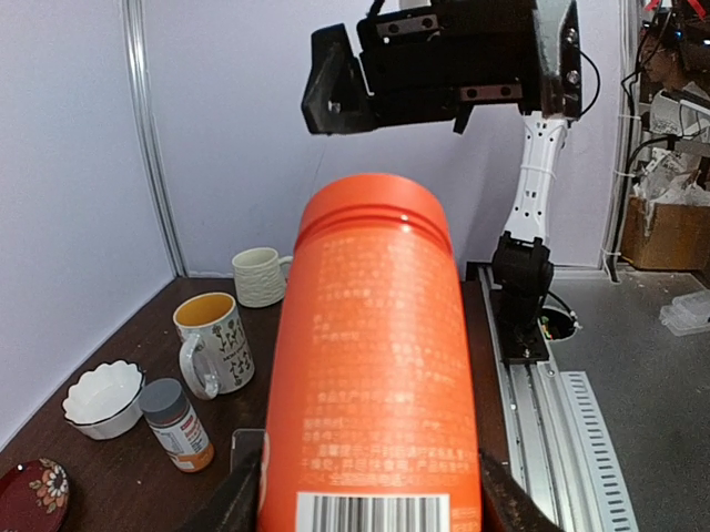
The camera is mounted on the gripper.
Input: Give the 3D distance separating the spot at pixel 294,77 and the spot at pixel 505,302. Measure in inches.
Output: Around 22.5 in
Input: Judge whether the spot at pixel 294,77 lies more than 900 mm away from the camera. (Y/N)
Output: N
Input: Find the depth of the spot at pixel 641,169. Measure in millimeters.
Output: Around 588 mm
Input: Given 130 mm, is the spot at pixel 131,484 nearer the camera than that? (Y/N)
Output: N
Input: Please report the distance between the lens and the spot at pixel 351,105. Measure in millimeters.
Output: Around 188 mm
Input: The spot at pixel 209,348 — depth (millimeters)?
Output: Around 437 mm
